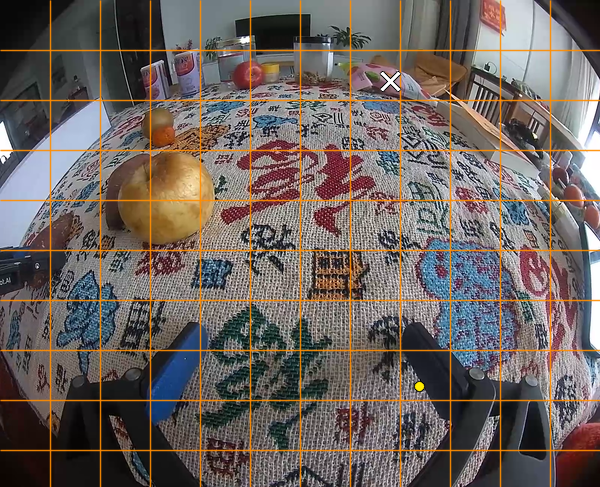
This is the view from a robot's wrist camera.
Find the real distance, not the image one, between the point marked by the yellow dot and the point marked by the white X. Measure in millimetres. About 486 mm.
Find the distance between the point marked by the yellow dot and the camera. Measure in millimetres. About 91 mm.
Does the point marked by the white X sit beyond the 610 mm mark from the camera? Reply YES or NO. NO.
